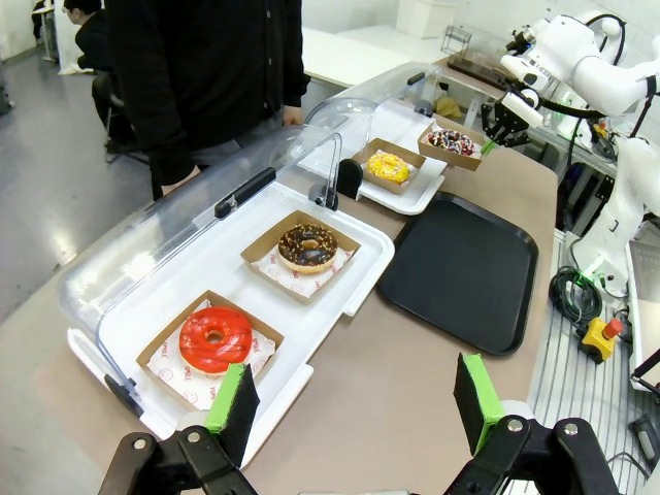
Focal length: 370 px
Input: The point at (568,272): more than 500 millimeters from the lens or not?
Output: yes
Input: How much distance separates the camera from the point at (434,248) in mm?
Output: It's roughly 662 millimeters from the lens.
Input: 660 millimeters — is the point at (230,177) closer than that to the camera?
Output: yes
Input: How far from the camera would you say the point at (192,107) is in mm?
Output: Estimated at 641 millimeters.
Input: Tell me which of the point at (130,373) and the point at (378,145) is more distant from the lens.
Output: The point at (378,145) is the more distant one.
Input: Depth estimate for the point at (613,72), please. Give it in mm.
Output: Somewhere near 467 millimeters.
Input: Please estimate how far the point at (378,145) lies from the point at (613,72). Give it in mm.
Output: Roughly 542 millimeters in a straight line.
